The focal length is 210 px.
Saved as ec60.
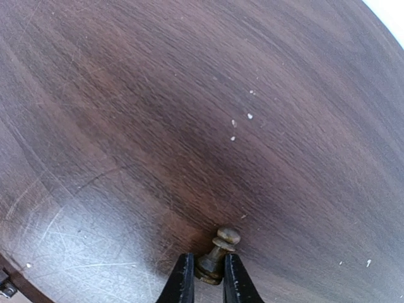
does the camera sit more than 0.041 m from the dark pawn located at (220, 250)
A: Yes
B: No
A: Yes
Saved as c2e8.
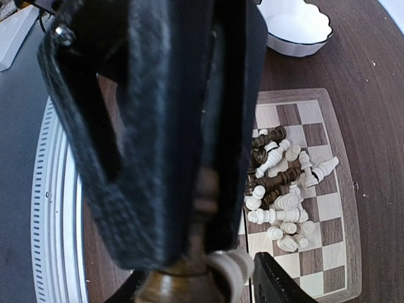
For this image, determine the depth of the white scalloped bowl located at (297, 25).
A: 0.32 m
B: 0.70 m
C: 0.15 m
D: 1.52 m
A: 0.32 m
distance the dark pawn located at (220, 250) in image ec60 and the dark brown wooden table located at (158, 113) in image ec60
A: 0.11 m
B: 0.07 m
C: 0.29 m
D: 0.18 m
B: 0.07 m
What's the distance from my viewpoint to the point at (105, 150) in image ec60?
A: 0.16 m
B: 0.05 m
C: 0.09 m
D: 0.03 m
C: 0.09 m
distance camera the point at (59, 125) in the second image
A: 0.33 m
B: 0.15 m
A: 0.33 m
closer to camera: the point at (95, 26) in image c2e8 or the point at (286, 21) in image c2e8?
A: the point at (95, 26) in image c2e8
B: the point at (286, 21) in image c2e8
A: the point at (95, 26) in image c2e8
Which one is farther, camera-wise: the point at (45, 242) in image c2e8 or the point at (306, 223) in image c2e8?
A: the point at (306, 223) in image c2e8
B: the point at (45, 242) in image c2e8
B: the point at (45, 242) in image c2e8
